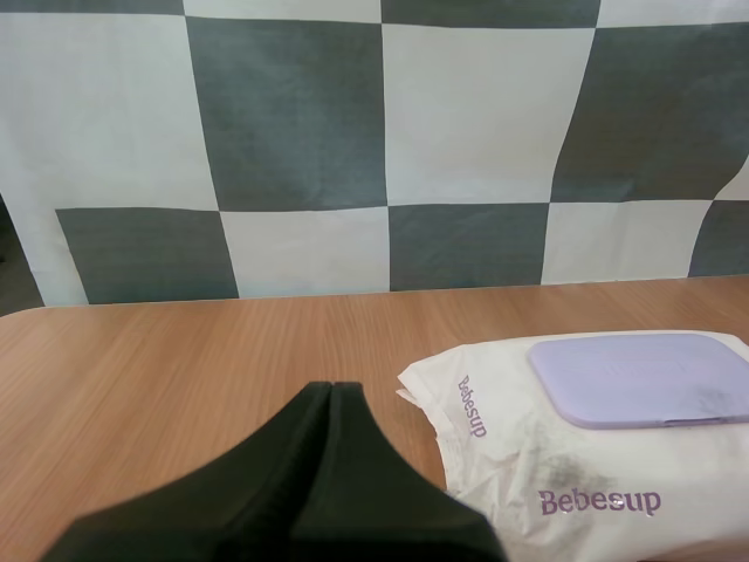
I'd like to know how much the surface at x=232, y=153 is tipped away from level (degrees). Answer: 89
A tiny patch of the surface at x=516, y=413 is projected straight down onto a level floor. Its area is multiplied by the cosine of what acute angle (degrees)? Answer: 31
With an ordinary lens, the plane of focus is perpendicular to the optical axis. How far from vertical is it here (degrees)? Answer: 28
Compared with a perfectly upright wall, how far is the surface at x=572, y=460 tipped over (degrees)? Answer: 57
